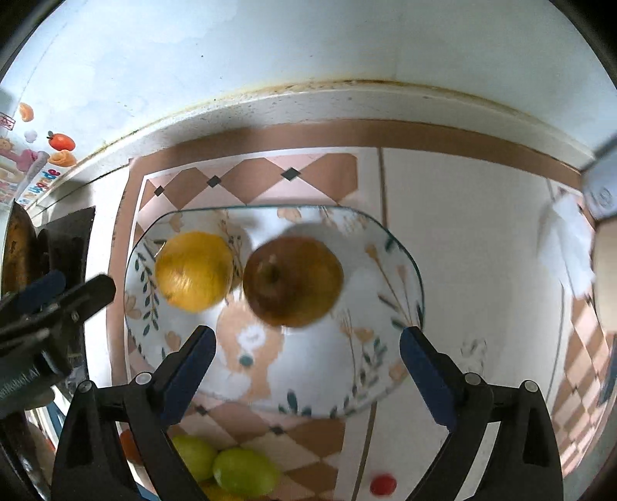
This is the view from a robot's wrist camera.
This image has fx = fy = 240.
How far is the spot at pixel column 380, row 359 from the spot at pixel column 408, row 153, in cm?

18.4 cm

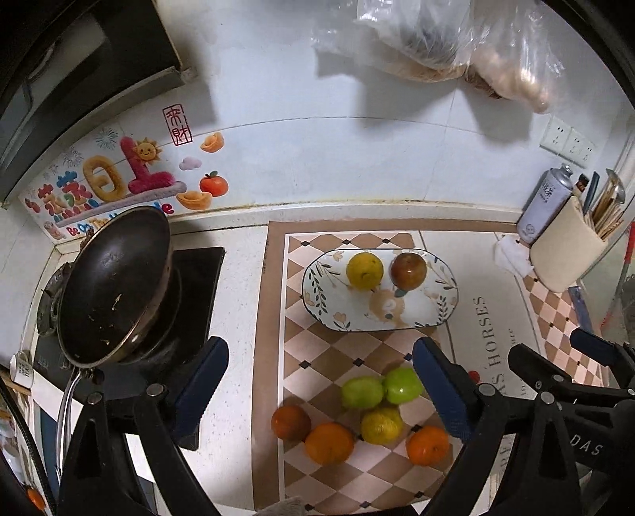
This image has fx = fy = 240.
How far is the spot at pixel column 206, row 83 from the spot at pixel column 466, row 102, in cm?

43.2 cm

